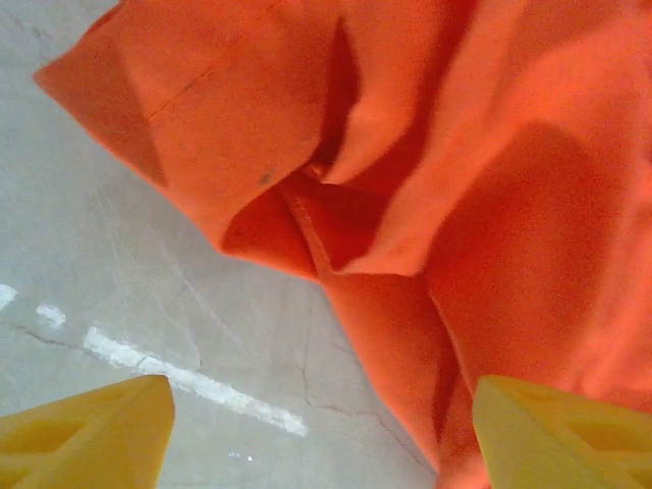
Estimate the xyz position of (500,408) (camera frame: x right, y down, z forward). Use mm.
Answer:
(37, 33, 81)

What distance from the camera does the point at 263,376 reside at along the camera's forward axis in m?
0.154

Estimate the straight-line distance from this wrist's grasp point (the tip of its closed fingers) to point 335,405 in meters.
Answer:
0.083

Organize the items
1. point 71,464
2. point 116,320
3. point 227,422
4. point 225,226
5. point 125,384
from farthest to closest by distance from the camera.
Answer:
point 227,422 → point 116,320 → point 225,226 → point 125,384 → point 71,464

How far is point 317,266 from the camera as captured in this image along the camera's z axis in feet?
0.438

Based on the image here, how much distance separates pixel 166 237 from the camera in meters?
0.127

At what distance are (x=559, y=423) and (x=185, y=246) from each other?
10.9 cm

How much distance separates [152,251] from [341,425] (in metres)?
0.109

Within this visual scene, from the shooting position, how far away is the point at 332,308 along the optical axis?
6.03 inches

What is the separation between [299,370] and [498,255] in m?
0.086

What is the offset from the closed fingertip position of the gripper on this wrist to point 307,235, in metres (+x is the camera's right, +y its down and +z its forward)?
(-0.005, -0.038, 0.035)

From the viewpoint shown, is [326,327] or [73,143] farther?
[326,327]

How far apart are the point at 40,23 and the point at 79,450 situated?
0.338 ft

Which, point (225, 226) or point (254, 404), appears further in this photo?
point (254, 404)

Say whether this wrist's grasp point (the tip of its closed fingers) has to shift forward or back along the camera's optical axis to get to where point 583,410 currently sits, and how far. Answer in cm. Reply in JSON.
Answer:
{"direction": "back", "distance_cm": 2.1}

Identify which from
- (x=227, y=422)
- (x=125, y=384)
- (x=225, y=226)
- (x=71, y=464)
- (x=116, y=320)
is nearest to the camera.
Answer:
(x=71, y=464)

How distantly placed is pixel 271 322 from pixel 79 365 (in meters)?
0.065

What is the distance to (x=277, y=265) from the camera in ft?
0.421

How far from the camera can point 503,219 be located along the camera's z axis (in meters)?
0.120

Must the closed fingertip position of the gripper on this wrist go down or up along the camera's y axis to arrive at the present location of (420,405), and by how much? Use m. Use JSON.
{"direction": "down", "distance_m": 0.029}

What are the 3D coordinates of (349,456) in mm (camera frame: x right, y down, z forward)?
(14, 96, 181)

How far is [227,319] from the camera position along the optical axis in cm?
14.2

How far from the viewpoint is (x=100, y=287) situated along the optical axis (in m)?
0.125

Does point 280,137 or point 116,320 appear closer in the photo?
point 280,137

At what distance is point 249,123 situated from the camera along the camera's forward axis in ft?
0.311

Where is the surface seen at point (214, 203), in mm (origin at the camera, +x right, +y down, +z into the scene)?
(-27, -11, 101)

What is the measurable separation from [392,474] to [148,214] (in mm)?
165
